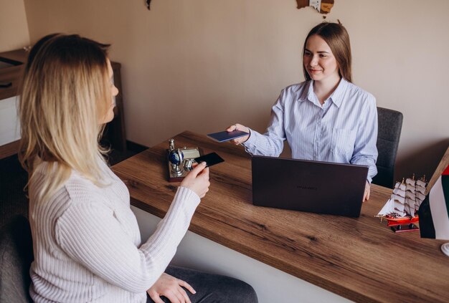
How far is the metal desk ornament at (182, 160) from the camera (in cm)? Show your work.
Edges: (173, 138), (173, 181)
Physical size ~ 16.8 cm
Size in pixels = 181 - 138 = 43 px
Focal length ~ 400 px
Distance from the camera = focal length * physical size / size in pixels = 400 * 16.8 / 43 = 156.3 cm
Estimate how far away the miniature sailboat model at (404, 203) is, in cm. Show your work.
Edges: (404, 177), (404, 231)
Physical size ~ 17.5 cm
Size in pixels = 231 - 177 = 54 px
Distance from the camera = focal length * physical size / size in pixels = 400 * 17.5 / 54 = 129.6 cm
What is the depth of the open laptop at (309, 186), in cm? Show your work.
Edges: (251, 179), (364, 192)
Physical size ~ 35.8 cm
Size in pixels = sqrt((364 - 251)**2 + (192 - 179)**2) = 114 px
Distance from the camera = focal length * physical size / size in pixels = 400 * 35.8 / 114 = 125.6 cm
